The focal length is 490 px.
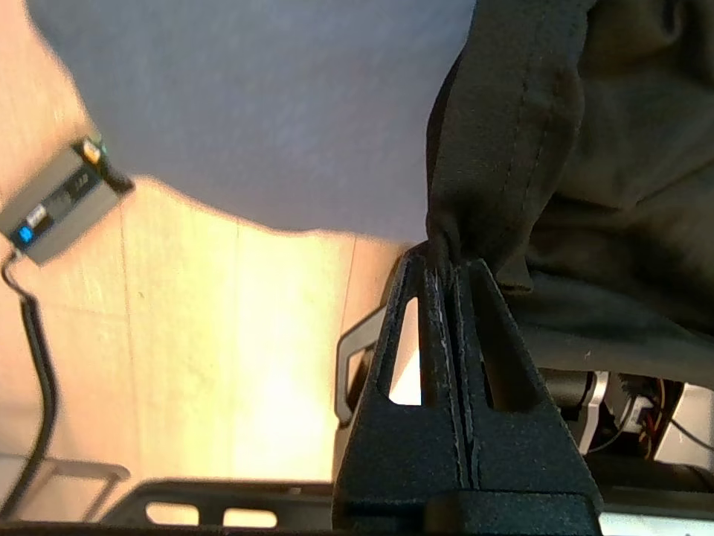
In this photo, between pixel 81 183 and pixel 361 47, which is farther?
pixel 81 183

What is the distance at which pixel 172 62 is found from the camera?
0.20 m

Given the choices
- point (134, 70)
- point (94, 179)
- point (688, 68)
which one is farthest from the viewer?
point (94, 179)

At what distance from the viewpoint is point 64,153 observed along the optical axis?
2.397ft

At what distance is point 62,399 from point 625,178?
1.09 meters

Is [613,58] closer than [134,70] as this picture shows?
Yes

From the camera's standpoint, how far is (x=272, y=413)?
94.7cm

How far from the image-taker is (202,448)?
1.00 meters

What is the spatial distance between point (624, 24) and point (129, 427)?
3.515 feet

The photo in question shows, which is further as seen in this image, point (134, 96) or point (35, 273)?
point (35, 273)

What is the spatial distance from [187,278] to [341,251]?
0.27 metres

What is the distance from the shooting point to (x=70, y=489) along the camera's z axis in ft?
3.42

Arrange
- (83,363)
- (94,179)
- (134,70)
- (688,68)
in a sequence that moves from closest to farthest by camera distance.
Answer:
(688,68)
(134,70)
(94,179)
(83,363)

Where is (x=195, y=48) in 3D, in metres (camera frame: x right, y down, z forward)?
(-0.062, -0.085, 0.194)

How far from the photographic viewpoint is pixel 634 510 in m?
0.31

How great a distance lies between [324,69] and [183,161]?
0.307 feet

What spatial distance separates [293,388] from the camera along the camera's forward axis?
92.0cm

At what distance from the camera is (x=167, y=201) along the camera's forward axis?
795 millimetres

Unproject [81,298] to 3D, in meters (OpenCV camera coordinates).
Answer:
(-0.477, 0.053, 0.882)

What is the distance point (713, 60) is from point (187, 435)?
1035 mm

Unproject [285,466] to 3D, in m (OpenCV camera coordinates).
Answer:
(-0.145, 0.406, 0.997)

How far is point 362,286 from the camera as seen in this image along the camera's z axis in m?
0.82

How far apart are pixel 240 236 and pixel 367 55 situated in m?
0.66
